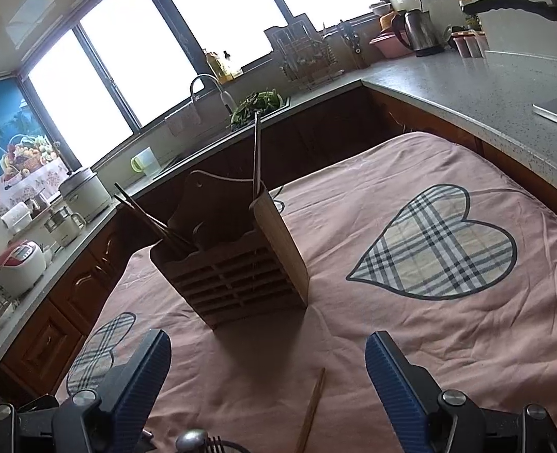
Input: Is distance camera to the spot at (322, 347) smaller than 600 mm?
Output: Yes.
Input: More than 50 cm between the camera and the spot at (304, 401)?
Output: No.
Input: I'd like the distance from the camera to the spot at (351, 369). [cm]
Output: 26.0 cm, roughly.
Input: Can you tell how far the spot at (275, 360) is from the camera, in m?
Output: About 0.311 m.
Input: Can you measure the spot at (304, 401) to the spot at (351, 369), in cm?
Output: ~5.1 cm
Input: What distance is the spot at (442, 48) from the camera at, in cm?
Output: Maybe 112.6 cm.
